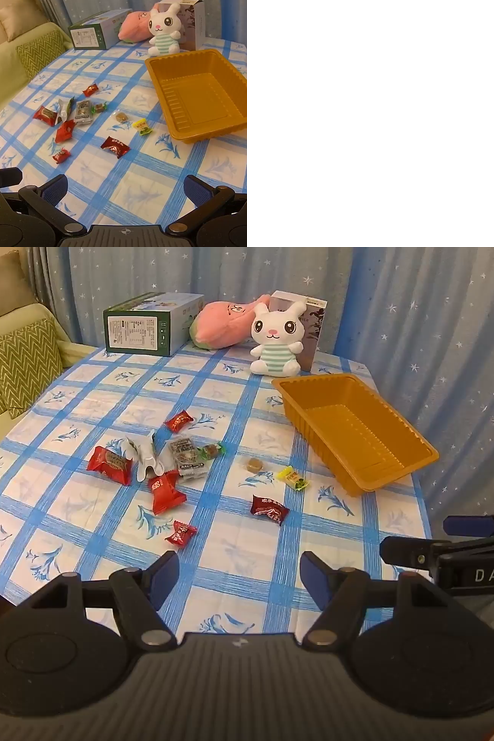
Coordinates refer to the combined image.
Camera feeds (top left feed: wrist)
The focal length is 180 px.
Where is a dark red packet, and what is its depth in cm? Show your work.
Position in the image: (116, 147)
Endpoints: (104, 141), (125, 153)
Apparent size = √((125 − 104)² + (153 − 141)²) = 24 px
Real size ≈ 5.1 cm
Depth = focal length × real size / apparent size = 180 × 5.1 / 24 = 38.2 cm
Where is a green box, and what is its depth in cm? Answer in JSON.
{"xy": [95, 33], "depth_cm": 65.7}
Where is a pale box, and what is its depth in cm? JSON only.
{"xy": [195, 18], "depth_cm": 47.2}
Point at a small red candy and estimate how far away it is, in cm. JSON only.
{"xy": [61, 155], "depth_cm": 36.9}
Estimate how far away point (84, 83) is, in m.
0.562
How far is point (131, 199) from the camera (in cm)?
29.3
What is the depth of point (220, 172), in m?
0.284
